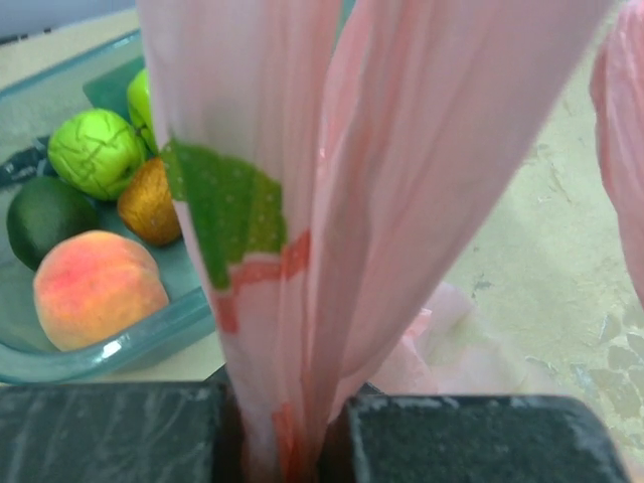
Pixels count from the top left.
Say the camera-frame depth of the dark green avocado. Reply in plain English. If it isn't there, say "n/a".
Maybe 0.278 m.
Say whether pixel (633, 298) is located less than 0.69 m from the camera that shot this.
yes
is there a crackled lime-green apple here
yes
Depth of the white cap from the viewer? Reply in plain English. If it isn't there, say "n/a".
n/a
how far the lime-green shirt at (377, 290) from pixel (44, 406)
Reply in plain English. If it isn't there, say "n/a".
n/a
